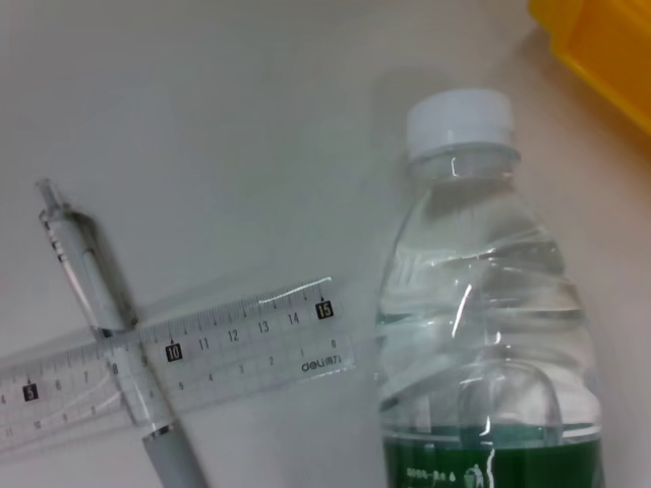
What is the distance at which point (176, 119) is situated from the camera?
0.722 feet

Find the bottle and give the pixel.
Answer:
(489,295)

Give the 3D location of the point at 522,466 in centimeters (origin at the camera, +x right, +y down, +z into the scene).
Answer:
(4.6, 5.4, 15.1)

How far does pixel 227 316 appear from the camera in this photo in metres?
0.202

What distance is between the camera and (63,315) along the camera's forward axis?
0.208 metres

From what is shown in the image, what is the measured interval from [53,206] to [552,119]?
0.173 m

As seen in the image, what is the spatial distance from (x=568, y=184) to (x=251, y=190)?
107 mm

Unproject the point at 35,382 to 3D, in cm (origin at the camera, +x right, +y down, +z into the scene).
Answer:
(-9.6, 4.4, 20.1)

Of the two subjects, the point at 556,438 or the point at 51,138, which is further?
the point at 51,138

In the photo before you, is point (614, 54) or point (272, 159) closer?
point (614, 54)

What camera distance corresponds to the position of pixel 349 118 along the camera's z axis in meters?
0.217

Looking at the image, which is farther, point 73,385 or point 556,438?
point 73,385

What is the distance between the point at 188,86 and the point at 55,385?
4.37 inches

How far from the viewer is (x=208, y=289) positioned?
208mm

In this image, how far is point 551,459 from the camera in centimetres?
15.4

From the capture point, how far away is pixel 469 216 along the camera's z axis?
0.187 meters

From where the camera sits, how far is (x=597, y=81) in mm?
189

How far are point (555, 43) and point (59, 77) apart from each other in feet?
0.559
